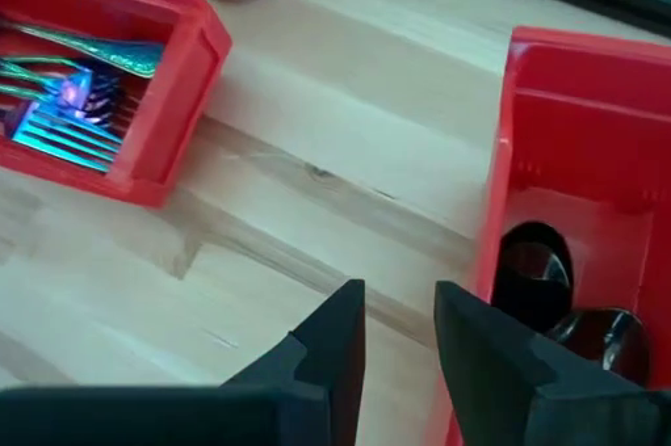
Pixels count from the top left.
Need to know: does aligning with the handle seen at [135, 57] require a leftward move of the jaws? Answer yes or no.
yes
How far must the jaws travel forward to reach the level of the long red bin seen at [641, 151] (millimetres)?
The long red bin seen at [641, 151] is 55mm ahead.
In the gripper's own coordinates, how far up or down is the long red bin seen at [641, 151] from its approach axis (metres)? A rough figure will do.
The up/down move of the end effector in its own frame that lines it up with the long red bin seen at [641, 151] is 0.03m up.
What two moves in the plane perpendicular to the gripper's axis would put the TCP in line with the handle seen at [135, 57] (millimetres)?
The alignment correction needed for the handle seen at [135, 57] in the tool frame is 135mm left and 61mm up.
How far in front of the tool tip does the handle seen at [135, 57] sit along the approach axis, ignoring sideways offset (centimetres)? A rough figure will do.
Around 15cm forward.
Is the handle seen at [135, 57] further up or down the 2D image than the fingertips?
In the 2D image, the handle seen at [135, 57] appears further up.
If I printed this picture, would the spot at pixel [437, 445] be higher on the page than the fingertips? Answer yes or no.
No.
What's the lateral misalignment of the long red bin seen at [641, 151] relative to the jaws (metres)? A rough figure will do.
For the long red bin seen at [641, 151]: 0.09m right.
